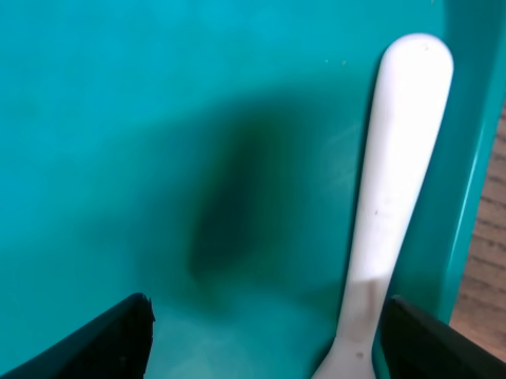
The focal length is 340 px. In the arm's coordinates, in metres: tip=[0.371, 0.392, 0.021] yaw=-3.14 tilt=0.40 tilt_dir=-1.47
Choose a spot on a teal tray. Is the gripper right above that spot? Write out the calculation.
Teal tray: at (148, 121)
Going straight down, the gripper lands at: (268, 285)
Gap right in the image: about -0.044 m
Gap up in the image: about 0.057 m
Image right, in the arm's axes = (cos(yaw), sin(yaw)) = (cos(-3.14), sin(-3.14)) = (-1.000, -0.002)
Image up, in the arm's axes = (-sin(yaw), cos(yaw)) = (0.002, -1.000)
Move = gap right * image right + gap up * image up = -0.044 * (-1.000, -0.002) + 0.057 * (0.002, -1.000) = (0.044, -0.057) m
New position = tip + move = (0.371, 0.392) + (0.044, -0.057) = (0.415, 0.335) m
Distance to move = sqrt(0.044^2 + (-0.057)^2) = 0.072 m
Lined up (within 0.02 m)? 0.072 >= 0.02, so no
